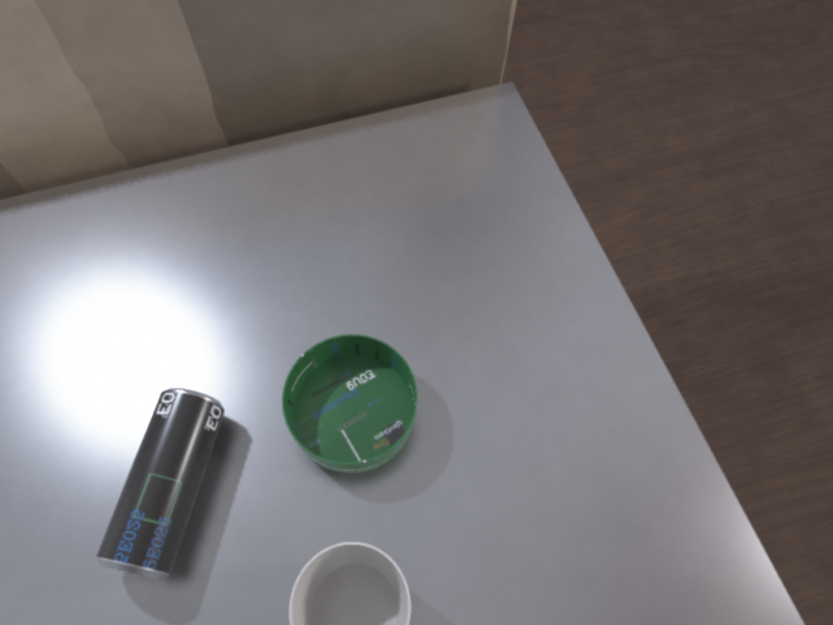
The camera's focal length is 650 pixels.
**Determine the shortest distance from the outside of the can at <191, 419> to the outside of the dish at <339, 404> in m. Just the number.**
0.049

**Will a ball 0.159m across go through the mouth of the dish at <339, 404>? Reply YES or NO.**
NO

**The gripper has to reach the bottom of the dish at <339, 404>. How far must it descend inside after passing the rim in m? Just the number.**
0.037

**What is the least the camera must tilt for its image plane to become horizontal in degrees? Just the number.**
26

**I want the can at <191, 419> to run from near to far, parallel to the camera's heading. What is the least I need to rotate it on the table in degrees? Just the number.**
8

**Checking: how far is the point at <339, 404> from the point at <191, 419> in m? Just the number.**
0.122

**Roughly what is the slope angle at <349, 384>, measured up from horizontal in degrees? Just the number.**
0

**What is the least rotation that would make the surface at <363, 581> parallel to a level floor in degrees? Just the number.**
0

